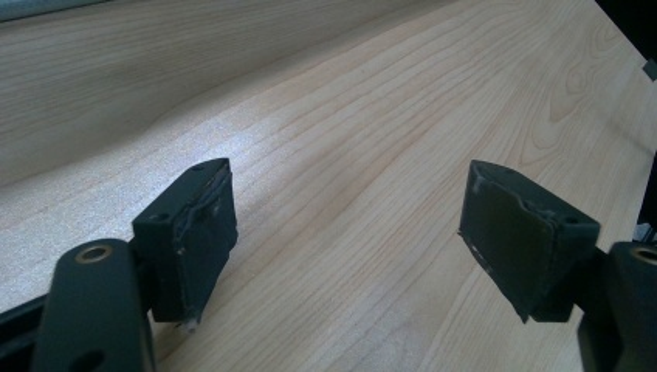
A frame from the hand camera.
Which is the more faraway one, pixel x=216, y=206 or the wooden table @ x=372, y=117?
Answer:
It's the wooden table @ x=372, y=117.
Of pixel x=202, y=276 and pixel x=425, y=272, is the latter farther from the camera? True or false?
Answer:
true
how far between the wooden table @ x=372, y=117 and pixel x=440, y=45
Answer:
That's roughly 9.8 centimetres.
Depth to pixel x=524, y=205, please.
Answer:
It's 7.6 centimetres away.
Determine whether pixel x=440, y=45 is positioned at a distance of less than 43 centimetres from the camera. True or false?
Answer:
true
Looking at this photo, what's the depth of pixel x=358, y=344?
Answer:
Approximately 12.9 centimetres.
